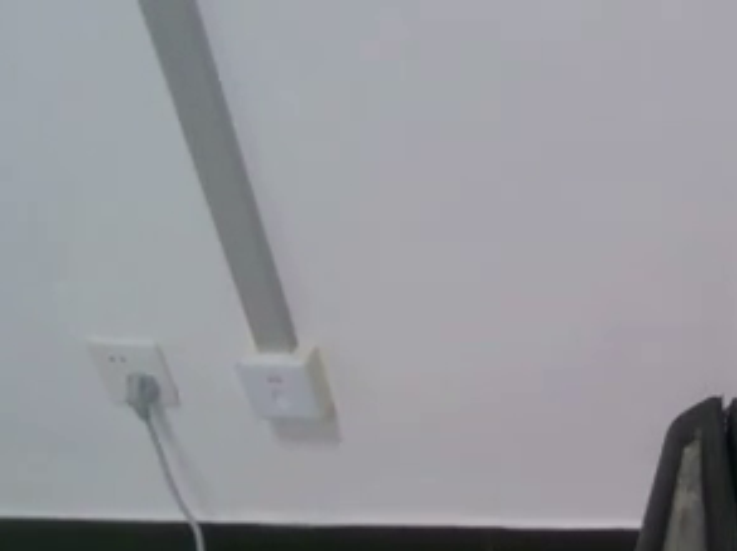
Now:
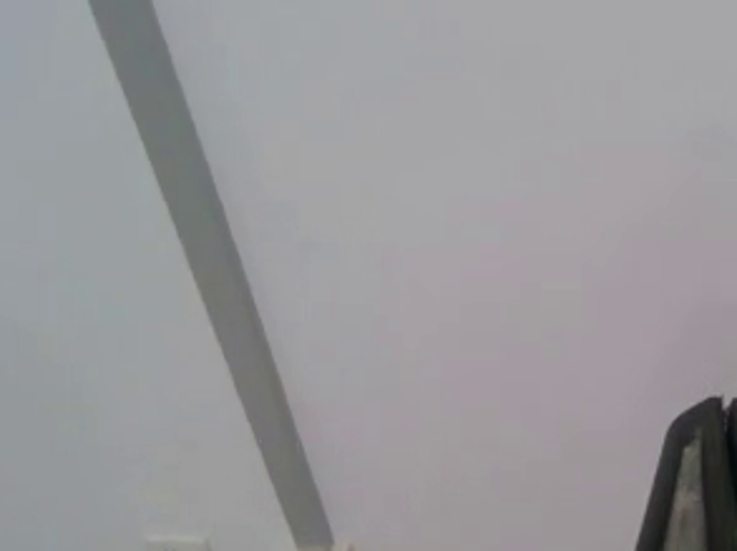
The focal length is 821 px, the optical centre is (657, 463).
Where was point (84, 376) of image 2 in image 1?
[13, 118]
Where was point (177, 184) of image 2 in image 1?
out of view
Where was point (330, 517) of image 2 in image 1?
[293, 309]
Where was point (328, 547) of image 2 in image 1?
[290, 347]
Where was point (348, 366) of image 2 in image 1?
[309, 102]
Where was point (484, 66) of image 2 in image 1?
out of view
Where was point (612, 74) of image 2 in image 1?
out of view
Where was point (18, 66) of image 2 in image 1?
out of view
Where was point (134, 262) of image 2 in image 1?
out of view
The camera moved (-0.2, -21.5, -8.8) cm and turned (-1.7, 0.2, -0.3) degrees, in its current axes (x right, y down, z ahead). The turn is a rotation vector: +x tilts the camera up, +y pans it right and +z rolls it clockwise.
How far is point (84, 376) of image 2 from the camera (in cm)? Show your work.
In image 1: (13, 118)
Lens distortion: too large to triangulate
Depth by eye ~ 71.0 cm
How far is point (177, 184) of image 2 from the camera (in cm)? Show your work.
In image 1: out of view, so can't triangulate
Depth by eye ~ 60.4 cm
